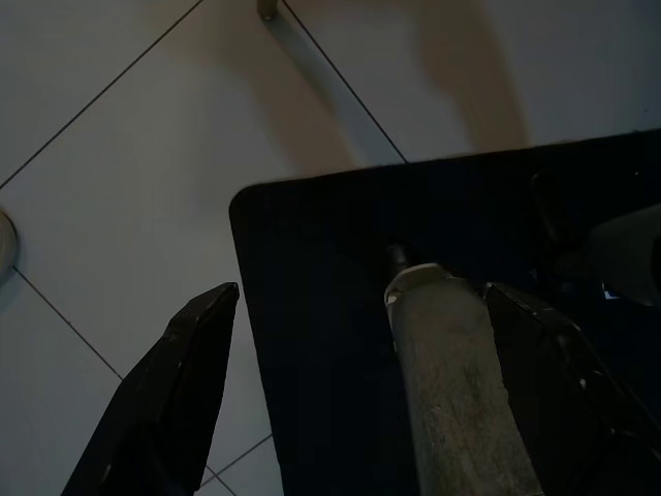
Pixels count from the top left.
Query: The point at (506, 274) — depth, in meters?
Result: 0.652 m
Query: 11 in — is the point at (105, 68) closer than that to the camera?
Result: No
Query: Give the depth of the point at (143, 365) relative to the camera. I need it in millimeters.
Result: 75 mm
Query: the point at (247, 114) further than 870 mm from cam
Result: No
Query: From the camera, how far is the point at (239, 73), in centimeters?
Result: 60.8 cm
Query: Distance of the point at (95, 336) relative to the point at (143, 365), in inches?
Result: 26.9 in
